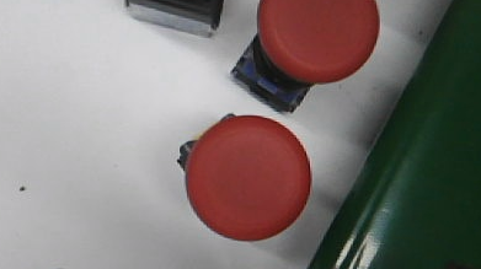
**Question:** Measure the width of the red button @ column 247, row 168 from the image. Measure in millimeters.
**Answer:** I'd say 39mm.

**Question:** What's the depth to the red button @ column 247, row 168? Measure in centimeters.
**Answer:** 18.6cm or so.

